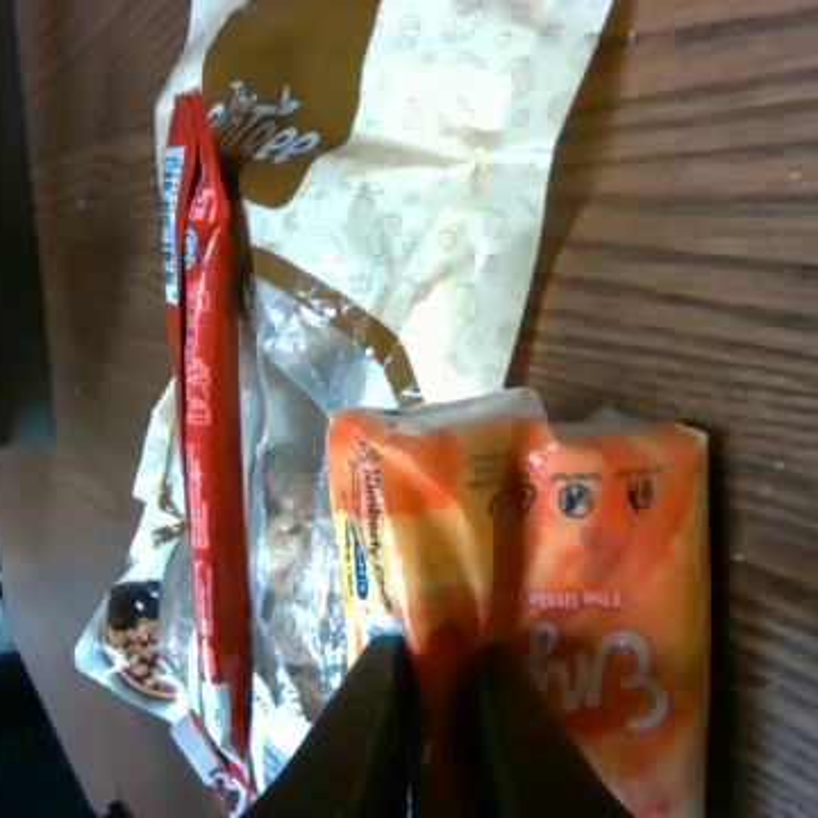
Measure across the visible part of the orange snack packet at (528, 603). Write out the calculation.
Real size ≈ 4.8 cm
Edge pixels: (346, 603), (707, 603)
Size in the image = 707 - 346 = 361 px
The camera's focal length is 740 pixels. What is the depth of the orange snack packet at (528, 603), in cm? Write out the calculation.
Depth = focal length · real size / size in the image = 740 · 4.8 / 361 = 9.8 cm
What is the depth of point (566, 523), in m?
0.091
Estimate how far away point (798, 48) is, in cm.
8.9
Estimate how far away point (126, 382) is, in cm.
32.1
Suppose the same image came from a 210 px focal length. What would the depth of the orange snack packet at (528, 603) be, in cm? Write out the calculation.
Depth = focal length · real size / size in the image = 210 · 4.8 / 361 = 2.8 cm
